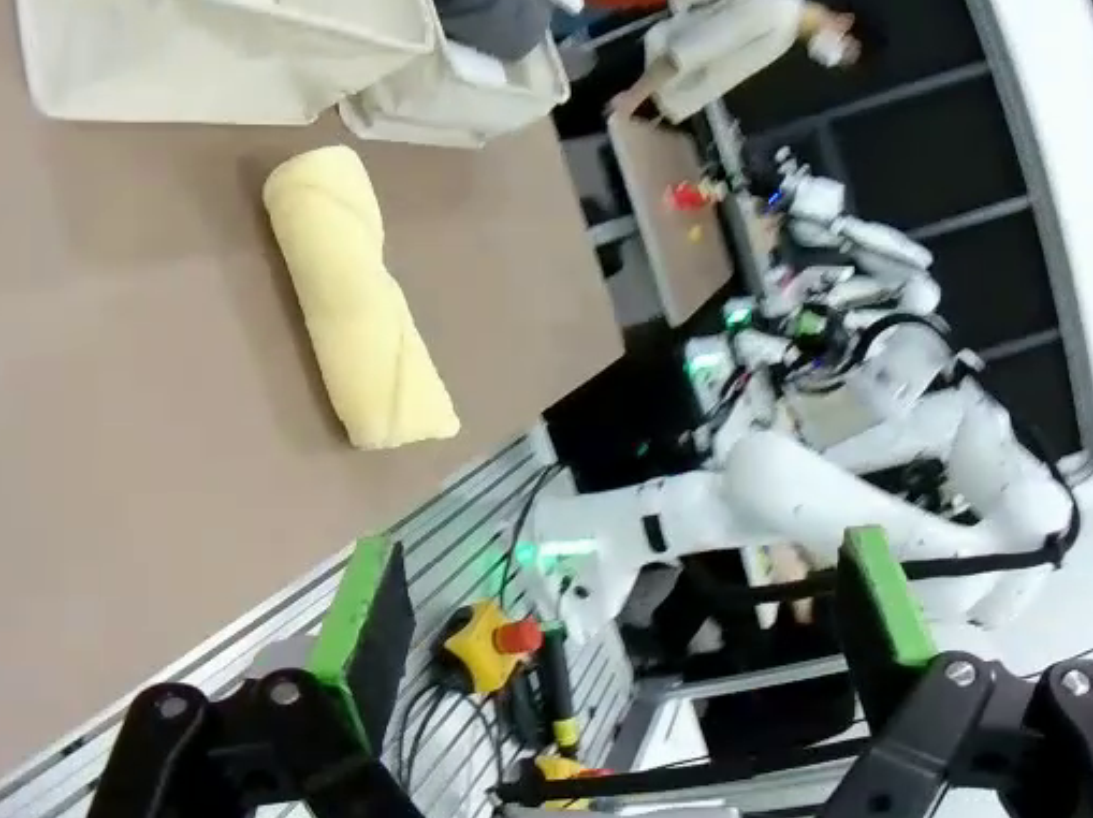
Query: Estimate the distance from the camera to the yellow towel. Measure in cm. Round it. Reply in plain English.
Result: Depth: 51cm.
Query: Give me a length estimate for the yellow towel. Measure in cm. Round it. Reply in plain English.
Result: Maybe 21cm.
